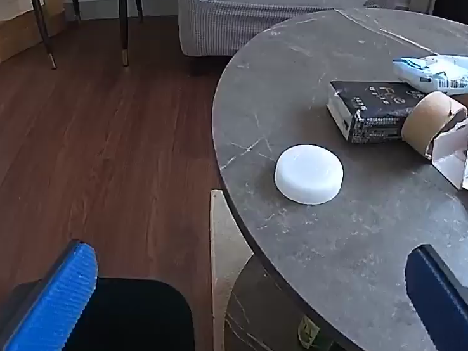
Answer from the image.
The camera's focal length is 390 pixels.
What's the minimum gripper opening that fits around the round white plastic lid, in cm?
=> 4.0
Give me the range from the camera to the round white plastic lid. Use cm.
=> 22.2
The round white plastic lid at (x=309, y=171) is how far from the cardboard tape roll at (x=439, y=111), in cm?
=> 9.2
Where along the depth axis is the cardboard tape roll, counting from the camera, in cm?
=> 22.3
